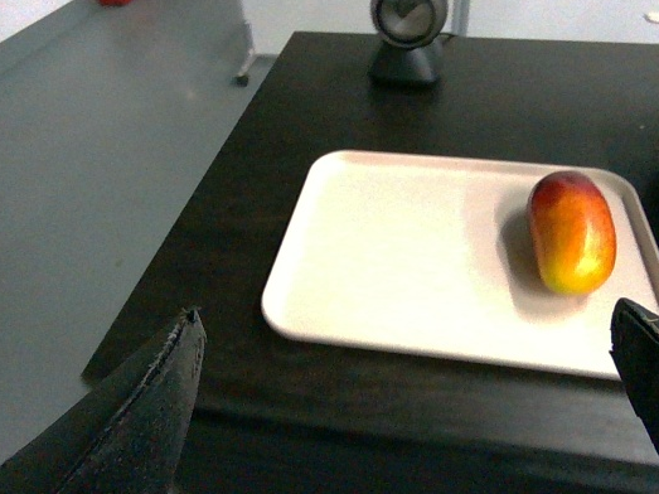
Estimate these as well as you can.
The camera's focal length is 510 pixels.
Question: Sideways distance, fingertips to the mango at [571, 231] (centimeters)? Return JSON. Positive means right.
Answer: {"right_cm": 14.4}

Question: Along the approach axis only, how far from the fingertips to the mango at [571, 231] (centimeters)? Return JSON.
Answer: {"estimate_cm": 22.7}

